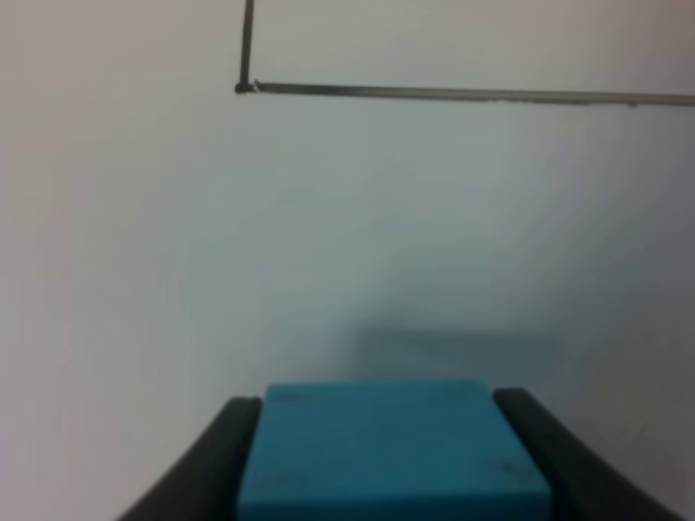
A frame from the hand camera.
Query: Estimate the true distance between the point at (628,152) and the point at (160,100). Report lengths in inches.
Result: 4.9in
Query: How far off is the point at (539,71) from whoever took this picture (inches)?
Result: 6.1in
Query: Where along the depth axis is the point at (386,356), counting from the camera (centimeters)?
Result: 16.8cm
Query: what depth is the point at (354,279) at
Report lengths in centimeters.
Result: 17.1cm
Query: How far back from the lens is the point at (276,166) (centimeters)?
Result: 17.6cm
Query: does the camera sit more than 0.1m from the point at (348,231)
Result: yes
